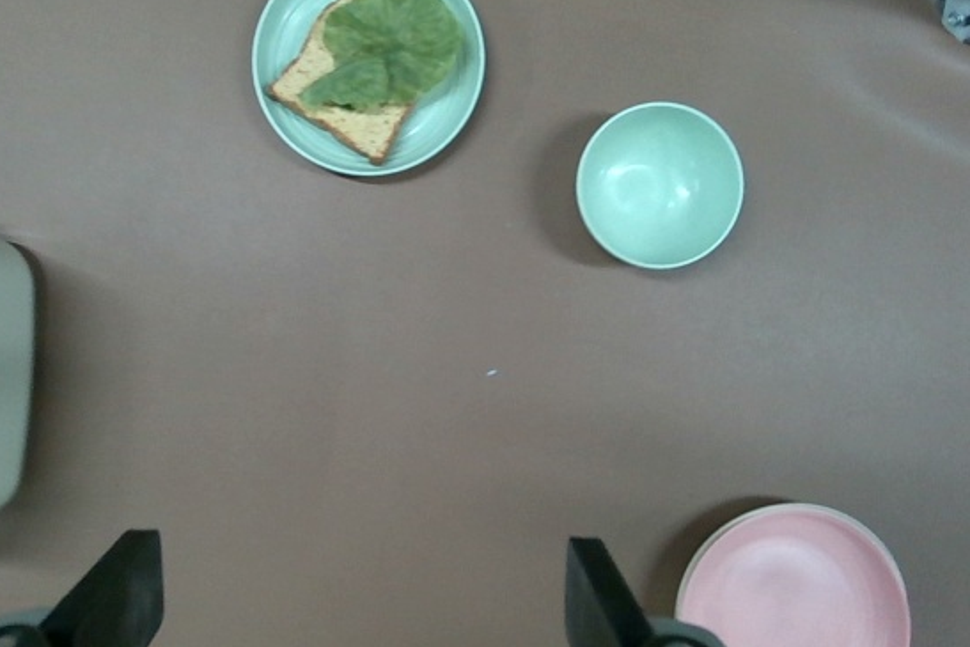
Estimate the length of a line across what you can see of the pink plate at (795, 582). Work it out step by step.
Actual size: about 19.1 cm
Edge pixels: (680, 595), (905, 595)
Size in pixels = 905 - 680 = 225 px
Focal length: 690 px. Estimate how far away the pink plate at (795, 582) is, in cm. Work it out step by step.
Depth = focal length * actual size / size in pixels = 690 * 19.1 / 225 = 58.6 cm
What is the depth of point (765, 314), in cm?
60.6
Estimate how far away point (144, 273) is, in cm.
61.8
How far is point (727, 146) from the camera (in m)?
0.563
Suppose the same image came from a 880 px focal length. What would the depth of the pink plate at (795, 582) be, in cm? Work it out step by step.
Depth = focal length * actual size / size in pixels = 880 * 19.1 / 225 = 74.7 cm
